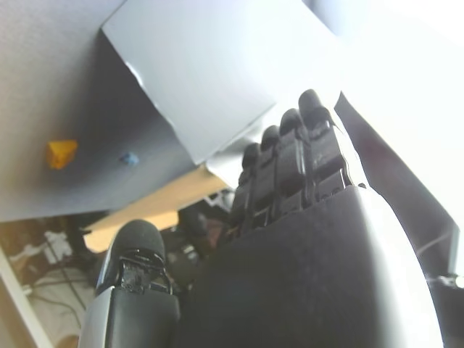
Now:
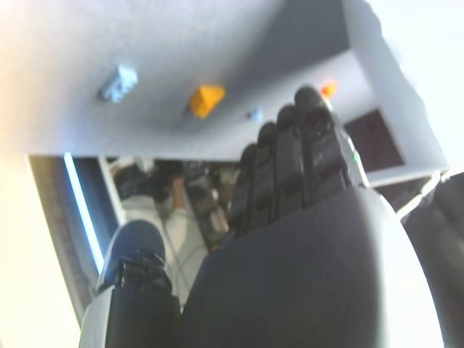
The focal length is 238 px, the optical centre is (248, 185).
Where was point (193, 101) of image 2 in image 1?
[47, 157]
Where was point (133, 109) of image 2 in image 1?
out of view
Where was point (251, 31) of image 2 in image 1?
[74, 94]
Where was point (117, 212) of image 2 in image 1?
[8, 288]
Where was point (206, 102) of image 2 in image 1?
[56, 155]
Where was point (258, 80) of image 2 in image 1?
[110, 130]
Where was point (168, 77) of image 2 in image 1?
[7, 140]
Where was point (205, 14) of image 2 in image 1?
[17, 88]
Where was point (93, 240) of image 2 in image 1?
out of view
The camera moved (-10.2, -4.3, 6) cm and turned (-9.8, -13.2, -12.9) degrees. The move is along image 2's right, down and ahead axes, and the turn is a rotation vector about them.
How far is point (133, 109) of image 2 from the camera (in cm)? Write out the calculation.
Same point in image 1: out of view, so can't triangulate
Depth by eye ≈ 26.2 cm
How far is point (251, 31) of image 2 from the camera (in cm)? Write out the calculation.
Same point in image 1: (74, 94)
Lens distortion: small
Without the rotation = (74, 94) rotated by (9.8, 13.2, 12.9) degrees = (162, 28)
Shift in x = 162 − 251 = -89 px
Pixels from centre = 162 − 248 = -86 px
Depth = (focal length × move right − pixels from centre × move ahead) ÷ shift = (238 × (-10.2) − (-86) × 6) ÷ (-89) = (-2427.6 − (-516)) ÷ (-89) = -1911.6 ÷ (-89) = 21.5 cm
